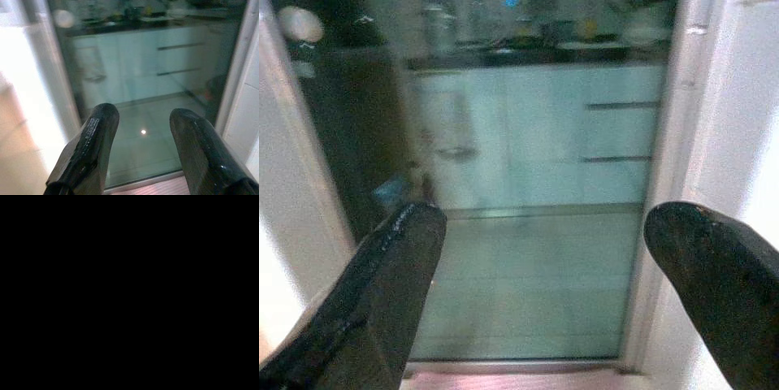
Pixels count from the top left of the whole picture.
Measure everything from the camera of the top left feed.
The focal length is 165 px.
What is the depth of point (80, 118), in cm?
60.0
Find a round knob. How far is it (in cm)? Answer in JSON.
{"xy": [63, 18], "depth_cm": 44.5}
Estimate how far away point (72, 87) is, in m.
0.535
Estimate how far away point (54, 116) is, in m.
0.384
